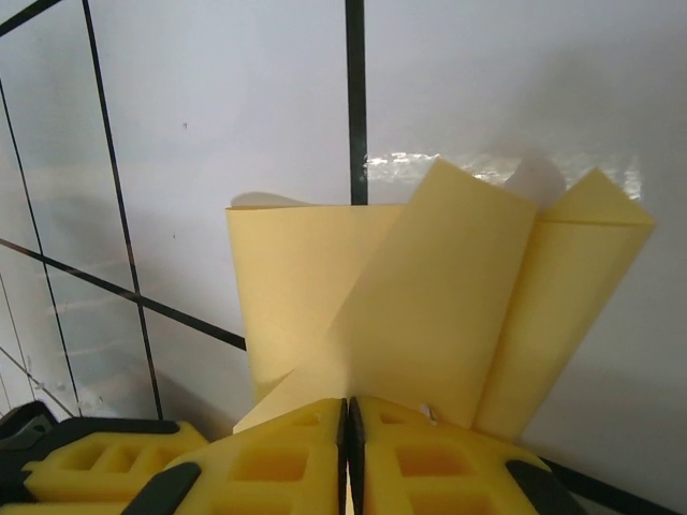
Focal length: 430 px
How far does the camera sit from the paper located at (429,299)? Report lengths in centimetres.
7.2
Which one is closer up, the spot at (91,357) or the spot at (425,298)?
spot at (425,298)
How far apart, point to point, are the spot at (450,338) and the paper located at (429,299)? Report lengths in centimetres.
0.7
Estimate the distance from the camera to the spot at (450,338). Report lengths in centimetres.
7.2
